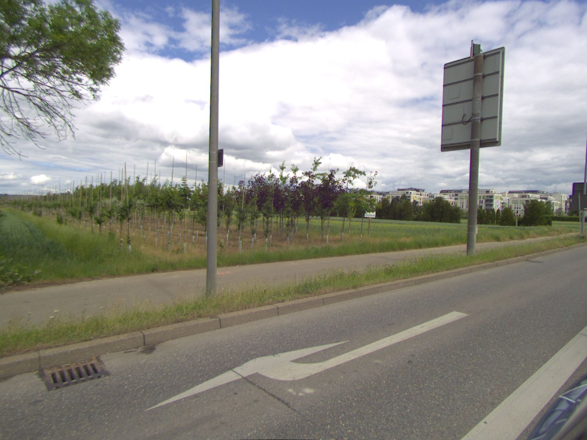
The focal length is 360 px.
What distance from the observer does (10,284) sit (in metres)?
8.60

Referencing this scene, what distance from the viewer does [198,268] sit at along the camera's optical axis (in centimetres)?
1234

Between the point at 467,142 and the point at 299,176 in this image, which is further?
the point at 299,176

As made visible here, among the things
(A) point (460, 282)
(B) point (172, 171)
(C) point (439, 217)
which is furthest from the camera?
(C) point (439, 217)

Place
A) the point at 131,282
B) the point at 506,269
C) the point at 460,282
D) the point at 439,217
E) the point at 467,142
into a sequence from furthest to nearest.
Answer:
the point at 439,217 > the point at 467,142 > the point at 506,269 > the point at 131,282 > the point at 460,282

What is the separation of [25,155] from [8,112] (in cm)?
272

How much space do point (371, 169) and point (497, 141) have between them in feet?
37.9

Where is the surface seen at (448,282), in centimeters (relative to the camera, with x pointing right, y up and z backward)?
(352, -136, -849)

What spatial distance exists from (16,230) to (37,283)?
1594cm

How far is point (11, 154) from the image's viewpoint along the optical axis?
8.66 metres

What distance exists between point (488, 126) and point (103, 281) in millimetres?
13929

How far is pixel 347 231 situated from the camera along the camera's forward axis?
108 ft

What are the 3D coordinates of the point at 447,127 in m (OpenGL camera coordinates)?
(6.22, 3.60, -14.99)

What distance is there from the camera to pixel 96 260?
11.8m

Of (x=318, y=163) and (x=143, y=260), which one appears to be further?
(x=318, y=163)

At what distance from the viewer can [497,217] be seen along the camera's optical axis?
7511 centimetres

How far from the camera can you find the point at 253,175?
29.7 metres

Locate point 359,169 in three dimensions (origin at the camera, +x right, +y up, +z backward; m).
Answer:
(4.75, 3.51, -26.65)

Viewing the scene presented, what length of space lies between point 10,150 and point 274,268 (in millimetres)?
8187

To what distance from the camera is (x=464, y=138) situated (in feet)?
47.6

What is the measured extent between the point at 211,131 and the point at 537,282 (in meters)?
7.95

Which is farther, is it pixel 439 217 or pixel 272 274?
pixel 439 217

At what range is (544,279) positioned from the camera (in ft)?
29.7
